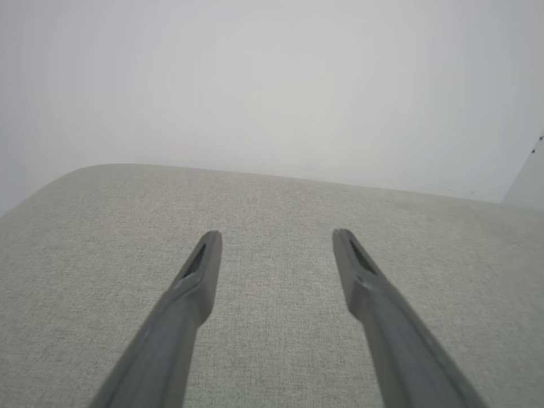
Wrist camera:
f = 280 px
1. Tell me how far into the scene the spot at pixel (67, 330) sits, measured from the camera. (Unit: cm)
about 22.2 cm
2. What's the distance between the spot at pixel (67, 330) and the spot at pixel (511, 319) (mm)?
about 401 mm
